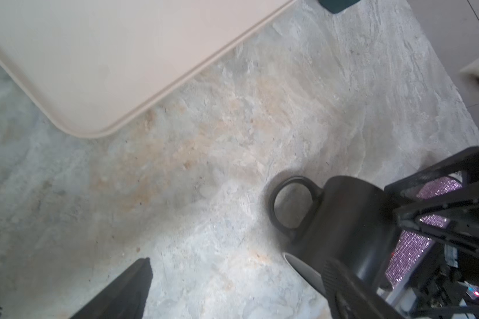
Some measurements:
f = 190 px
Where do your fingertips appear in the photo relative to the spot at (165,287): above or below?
above
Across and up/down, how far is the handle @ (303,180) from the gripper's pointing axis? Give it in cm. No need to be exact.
right: 8; down: 4
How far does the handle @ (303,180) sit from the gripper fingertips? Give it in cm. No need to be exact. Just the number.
16
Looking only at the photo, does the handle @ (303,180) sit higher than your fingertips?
yes
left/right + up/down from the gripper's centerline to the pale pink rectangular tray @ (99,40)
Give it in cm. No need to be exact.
left: 14; up: 10
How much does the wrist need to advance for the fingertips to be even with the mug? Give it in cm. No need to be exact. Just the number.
7
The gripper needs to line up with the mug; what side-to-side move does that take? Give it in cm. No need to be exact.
right: 10
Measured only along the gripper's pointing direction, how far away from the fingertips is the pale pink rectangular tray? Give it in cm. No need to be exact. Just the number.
16
